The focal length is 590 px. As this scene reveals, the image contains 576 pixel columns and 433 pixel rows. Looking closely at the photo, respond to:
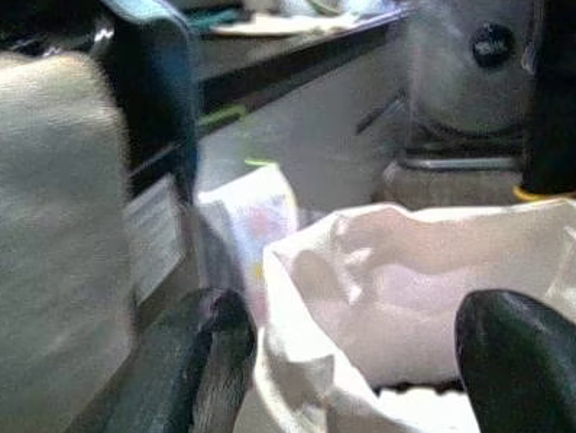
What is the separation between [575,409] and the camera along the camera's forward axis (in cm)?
6.4

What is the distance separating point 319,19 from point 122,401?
115.9cm

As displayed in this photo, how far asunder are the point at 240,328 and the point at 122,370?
0.086ft

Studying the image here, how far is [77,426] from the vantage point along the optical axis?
66mm

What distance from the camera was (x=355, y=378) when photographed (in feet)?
1.201

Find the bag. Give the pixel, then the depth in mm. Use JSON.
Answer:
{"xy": [418, 323], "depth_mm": 629}

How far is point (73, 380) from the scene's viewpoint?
21.5 centimetres

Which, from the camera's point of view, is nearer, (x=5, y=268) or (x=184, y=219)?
(x=5, y=268)

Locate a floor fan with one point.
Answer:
(475, 49)

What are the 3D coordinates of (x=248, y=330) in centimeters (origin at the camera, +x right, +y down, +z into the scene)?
(-0.7, 2.0, 10.1)

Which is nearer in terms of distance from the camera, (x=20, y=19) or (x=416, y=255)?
(x=20, y=19)

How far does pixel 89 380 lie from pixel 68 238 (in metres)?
0.055

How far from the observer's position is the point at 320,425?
37.6 cm

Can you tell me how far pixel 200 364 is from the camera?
0.072 metres

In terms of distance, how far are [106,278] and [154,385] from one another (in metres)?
0.175

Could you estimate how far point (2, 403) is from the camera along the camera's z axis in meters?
0.186

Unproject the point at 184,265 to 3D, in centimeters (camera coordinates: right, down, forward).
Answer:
(-5.5, 2.6, 31.3)

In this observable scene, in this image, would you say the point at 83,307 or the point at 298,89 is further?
the point at 298,89

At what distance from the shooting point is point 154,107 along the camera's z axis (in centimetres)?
29.4
